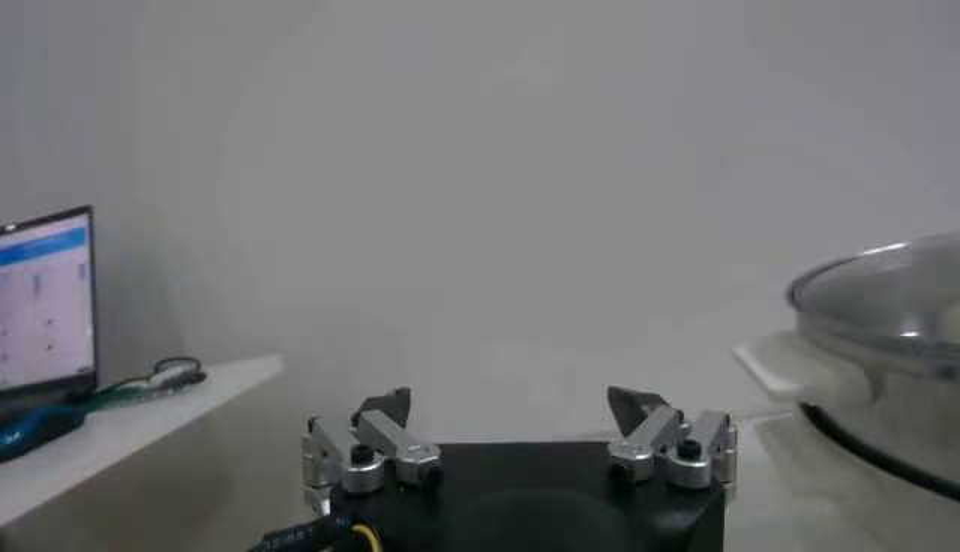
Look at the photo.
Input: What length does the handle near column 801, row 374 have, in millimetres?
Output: 72 millimetres
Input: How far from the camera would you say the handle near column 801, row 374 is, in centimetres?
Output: 26.6 centimetres
